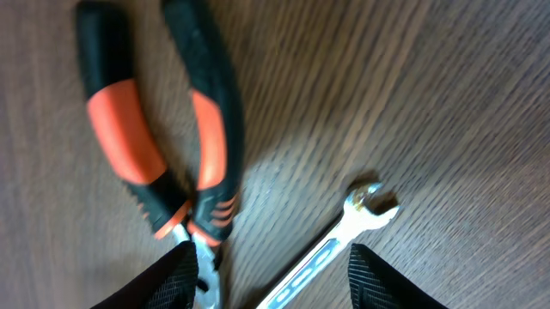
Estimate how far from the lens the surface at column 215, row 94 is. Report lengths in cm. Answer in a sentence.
The camera depth at the surface at column 215, row 94 is 9.2 centimetres.
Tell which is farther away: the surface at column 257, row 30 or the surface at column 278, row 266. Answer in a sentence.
Of the surface at column 257, row 30 and the surface at column 278, row 266, the more remote from the camera is the surface at column 278, row 266.
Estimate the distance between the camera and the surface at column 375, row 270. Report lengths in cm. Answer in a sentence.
The camera is separated from the surface at column 375, row 270 by 7.2 centimetres.
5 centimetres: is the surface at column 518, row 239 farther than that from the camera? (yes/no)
yes
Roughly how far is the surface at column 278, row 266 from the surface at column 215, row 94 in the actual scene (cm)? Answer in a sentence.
The real-world distance between the surface at column 278, row 266 and the surface at column 215, row 94 is approximately 8.8 centimetres.
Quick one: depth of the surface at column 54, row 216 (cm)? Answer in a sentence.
From the lens, the surface at column 54, row 216 is about 15.1 centimetres away.
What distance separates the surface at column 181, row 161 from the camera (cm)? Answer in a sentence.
The distance between the lens and the surface at column 181, row 161 is 11.8 centimetres.
